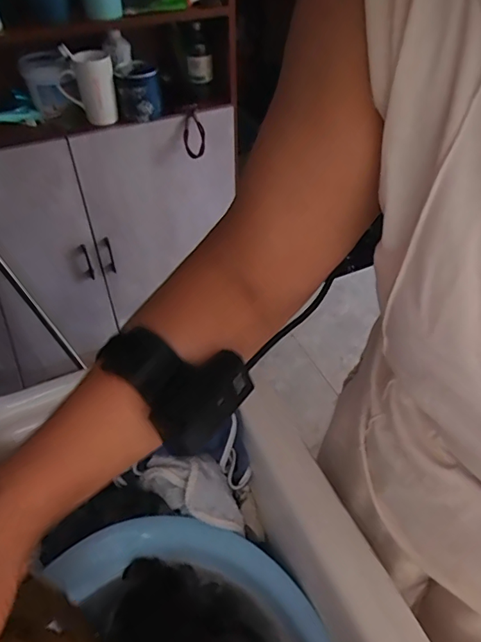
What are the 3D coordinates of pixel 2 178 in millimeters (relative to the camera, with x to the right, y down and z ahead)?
(-564, -338, 1141)

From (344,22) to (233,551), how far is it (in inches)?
20.34

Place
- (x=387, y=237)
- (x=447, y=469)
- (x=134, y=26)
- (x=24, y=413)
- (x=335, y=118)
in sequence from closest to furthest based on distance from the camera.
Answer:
1. (x=335, y=118)
2. (x=387, y=237)
3. (x=447, y=469)
4. (x=24, y=413)
5. (x=134, y=26)

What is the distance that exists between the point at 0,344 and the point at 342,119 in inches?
55.77

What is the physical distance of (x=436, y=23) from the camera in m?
0.203

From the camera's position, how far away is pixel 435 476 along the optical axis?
0.356 meters

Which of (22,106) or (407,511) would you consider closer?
(407,511)

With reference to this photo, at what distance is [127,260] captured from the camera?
145.1cm

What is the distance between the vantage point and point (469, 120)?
0.214 meters

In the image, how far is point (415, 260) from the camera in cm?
26.4

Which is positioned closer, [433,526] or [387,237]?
[387,237]

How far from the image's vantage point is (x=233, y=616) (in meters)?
0.516

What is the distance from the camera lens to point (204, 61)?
4.057ft

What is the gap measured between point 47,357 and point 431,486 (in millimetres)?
1452

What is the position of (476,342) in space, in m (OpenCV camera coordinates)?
(0.126, 0.011, 0.257)

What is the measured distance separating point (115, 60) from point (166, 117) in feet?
0.573

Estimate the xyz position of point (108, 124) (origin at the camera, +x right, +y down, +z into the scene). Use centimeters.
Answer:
(-32.7, -48.4, 119.0)

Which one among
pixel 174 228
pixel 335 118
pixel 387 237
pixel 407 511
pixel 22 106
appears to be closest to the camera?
pixel 335 118

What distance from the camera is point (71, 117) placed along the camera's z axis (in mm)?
1250

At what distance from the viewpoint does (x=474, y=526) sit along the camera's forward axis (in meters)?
0.335

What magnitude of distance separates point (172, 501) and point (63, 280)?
1107 millimetres

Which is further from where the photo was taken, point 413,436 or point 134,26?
point 134,26

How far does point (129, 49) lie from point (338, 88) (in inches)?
45.23
